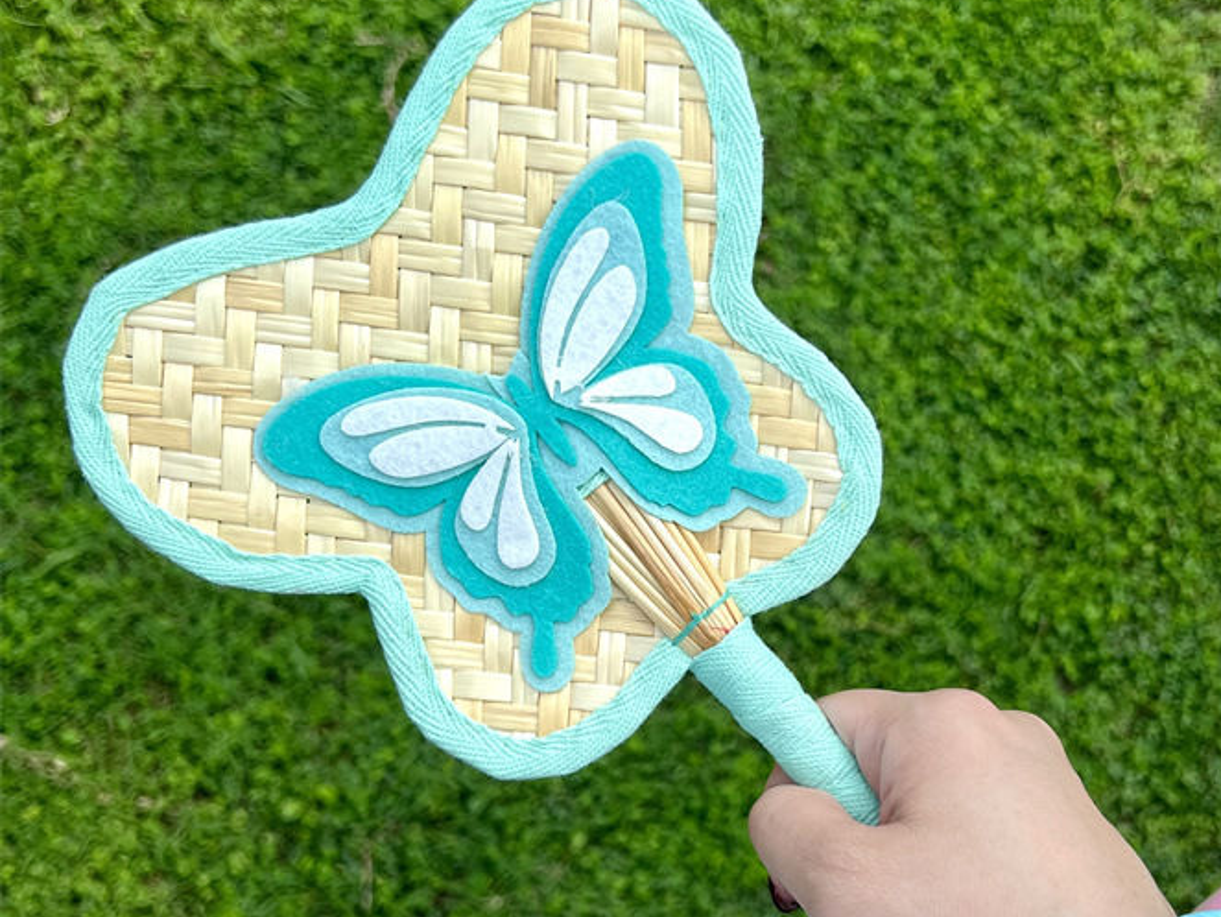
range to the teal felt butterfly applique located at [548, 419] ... 0.462m
